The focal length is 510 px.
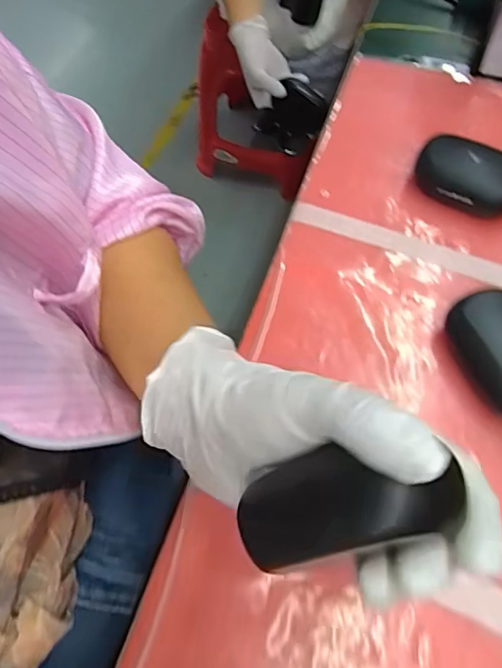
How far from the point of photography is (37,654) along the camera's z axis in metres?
0.267

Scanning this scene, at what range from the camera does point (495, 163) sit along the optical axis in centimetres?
37.3

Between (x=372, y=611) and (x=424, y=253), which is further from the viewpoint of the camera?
(x=424, y=253)

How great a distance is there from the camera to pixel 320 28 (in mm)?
874

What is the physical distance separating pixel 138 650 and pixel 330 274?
24.7 cm

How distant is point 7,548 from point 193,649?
130mm

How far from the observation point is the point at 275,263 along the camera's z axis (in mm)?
384

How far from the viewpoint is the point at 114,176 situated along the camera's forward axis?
301 mm

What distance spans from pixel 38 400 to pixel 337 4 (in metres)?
0.950

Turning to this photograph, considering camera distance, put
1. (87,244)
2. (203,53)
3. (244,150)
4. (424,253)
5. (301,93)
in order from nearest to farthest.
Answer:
(87,244)
(424,253)
(301,93)
(203,53)
(244,150)

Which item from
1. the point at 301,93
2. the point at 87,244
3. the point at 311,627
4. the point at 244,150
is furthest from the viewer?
the point at 244,150

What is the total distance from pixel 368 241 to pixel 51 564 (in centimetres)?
28.7

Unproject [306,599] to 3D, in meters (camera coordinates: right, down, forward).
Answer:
(0.030, 0.133, 0.295)

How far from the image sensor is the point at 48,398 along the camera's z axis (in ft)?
0.751

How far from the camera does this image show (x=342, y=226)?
394 millimetres

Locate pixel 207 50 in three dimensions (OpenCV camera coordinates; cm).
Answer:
(-10.1, -66.7, 108.0)

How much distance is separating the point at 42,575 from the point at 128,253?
0.545 feet

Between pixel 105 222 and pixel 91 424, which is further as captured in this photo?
pixel 105 222

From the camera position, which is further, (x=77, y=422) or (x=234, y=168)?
(x=234, y=168)

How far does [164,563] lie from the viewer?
12.18 inches

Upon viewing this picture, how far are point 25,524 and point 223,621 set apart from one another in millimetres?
131

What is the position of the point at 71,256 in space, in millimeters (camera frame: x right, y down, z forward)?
(-87, -41, 247)

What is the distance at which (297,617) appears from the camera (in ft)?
0.960
